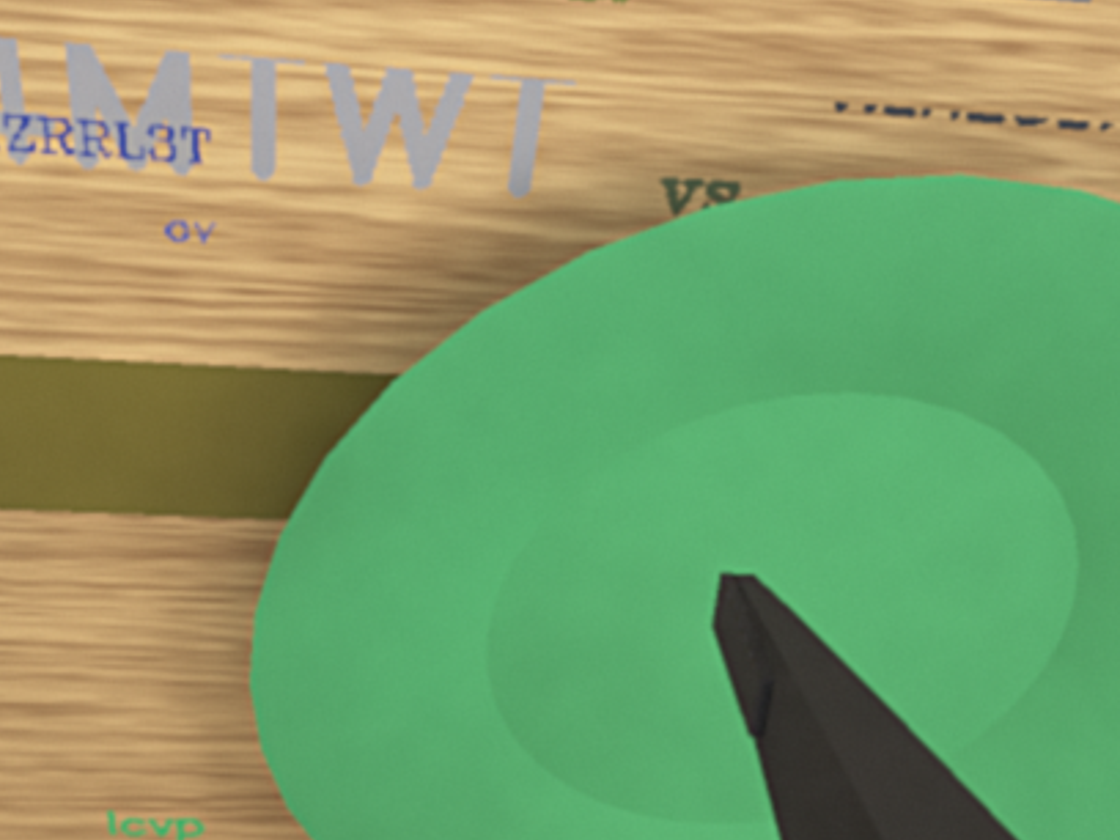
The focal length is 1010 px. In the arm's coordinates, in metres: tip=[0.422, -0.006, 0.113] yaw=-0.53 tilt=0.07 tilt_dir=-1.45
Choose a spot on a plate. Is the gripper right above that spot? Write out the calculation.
Plate: pixel (846, 443)
Spot straight below the gripper: (359, 449)
Offset right in the picture ≈ 0.080 m
Offset up in the picture ≈ -0.008 m
Picture right, in the arm's axes = (cos(yaw), sin(yaw)) = (cos(-0.53), sin(-0.53)) = (0.863, -0.506)
Picture up, in the arm's axes = (-sin(yaw), cos(yaw)) = (0.506, 0.863)
Move = offset right × picture right + offset up × picture up = 0.080 × (0.863, -0.506) + (-0.008) × (0.506, 0.863) = (0.065, -0.047) m
Goal = tip + move = (0.422, -0.006) + (0.065, -0.047) = (0.487, -0.053) m
Length of the move = √(0.065² + (-0.047)²) = 0.080 m
Lined up (within 0.02 m)? 0.080 ≥ 0.02, so no
